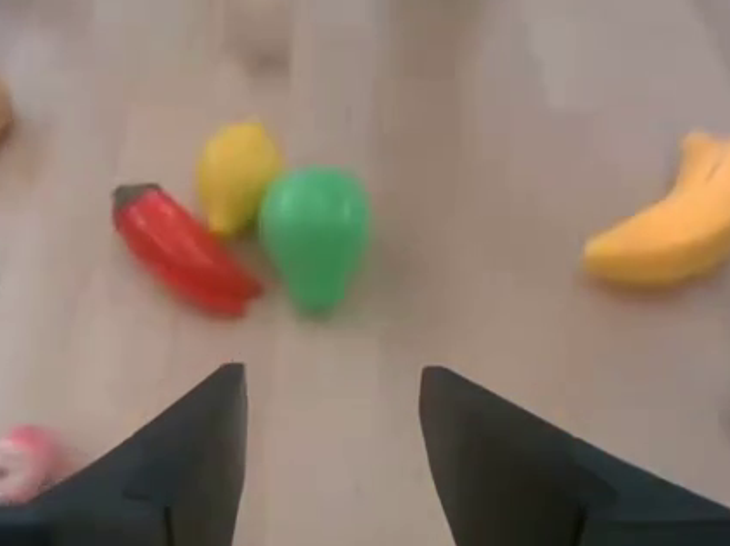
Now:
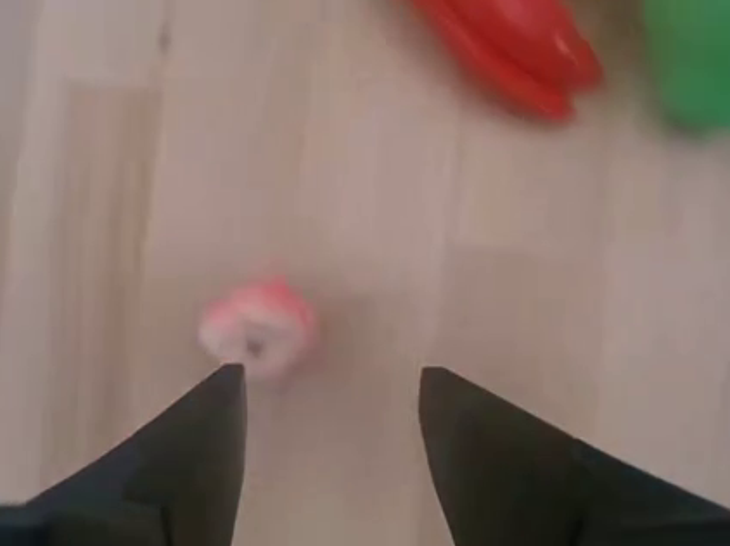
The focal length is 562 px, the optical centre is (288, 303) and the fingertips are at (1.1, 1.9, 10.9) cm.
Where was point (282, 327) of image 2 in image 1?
[21, 455]
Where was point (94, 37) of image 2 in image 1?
out of view
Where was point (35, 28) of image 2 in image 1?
out of view
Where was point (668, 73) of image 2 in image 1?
[293, 279]
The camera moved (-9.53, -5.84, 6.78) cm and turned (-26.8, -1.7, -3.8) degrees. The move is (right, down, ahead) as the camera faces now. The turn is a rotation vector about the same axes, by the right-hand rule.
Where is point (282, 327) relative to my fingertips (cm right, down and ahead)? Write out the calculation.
Same point in image 1: (21, 455)
Lens distortion: small
Without the rotation = (21, 455) rotated by (26.8, 1.7, 3.8) degrees = (43, 170)
Parallax in x = 43 - 282 = -239 px
Pixels from centre = 43 - 288 = -245 px
Depth = (focal length * move right - pixels from centre * move ahead) / parallax = (562 * (-9.53) - (-245) * 6.78) / (-239) = (-5355.86 - (-1661.1)) / (-239) = -3694.76 / (-239) = 15.5 cm
Right of the camera = (x - centre x) * depth / focal length = (282 - 288) * 15.5 / 562 = -0.2 cm
Down from the camera = (y - centre y) * depth / focal length = (327 - 303) * 15.5 / 562 = 0.7 cm
From the fingertips = (right, down, depth) - fingertips = (-0.2, 0.7, 15.5) - (1.1, 1.9, 10.9) = (-1.3, -1.2, 4.6) cm
Between the fingers? no
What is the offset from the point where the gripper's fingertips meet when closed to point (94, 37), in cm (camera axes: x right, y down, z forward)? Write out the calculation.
Same point in image 1: out of view, so can't triangulate
Estimated depth ~ 18.7 cm
Right of the camera ~ -6.5 cm
Down from the camera ~ -9.0 cm
From the fingertips = (right, down, depth) - fingertips = (-6.5, -9.0, 18.7) - (1.1, 1.9, 10.9) = (-7.6, -10.9, 7.8) cm
Between the fingers? no
